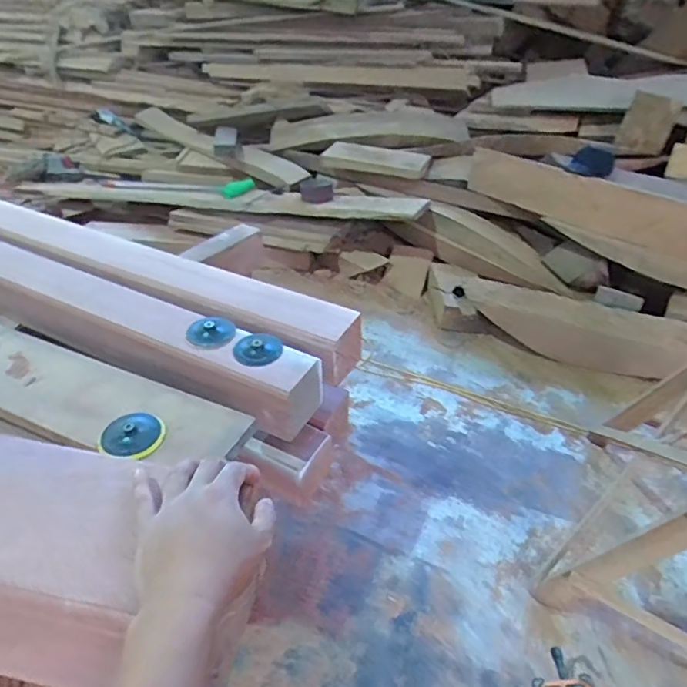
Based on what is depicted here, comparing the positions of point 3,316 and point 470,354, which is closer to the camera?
point 3,316

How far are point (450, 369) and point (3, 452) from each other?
2.327m

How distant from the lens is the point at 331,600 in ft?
5.600

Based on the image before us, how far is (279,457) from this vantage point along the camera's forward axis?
5.049ft

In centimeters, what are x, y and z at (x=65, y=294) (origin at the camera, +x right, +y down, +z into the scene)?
(-86.7, -15.3, 168.8)

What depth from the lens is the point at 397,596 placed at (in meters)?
1.686

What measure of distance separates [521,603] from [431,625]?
0.941ft

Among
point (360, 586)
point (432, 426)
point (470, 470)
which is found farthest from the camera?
point (432, 426)

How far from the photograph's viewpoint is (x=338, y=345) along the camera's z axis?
57.98 inches

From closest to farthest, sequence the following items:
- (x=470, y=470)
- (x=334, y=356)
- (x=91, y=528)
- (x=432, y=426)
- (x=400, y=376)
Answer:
(x=91, y=528) → (x=334, y=356) → (x=470, y=470) → (x=432, y=426) → (x=400, y=376)

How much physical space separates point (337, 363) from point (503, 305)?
140.6 cm

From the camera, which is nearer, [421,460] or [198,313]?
[198,313]

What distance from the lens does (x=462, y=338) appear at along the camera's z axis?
286.0 cm

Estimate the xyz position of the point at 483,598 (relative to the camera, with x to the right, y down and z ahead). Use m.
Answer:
(0.435, 0.791, 1.681)

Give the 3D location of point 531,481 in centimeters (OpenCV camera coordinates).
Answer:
(72.9, 53.5, 209.2)

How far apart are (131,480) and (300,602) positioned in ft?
4.496

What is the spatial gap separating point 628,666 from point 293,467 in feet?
3.616

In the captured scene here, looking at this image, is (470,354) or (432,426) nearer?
(432,426)

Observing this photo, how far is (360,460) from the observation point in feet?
7.030

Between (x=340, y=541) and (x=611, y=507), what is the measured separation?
98.2 cm

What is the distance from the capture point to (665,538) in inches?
50.27

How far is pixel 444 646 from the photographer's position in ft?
5.170

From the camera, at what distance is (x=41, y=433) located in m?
1.337
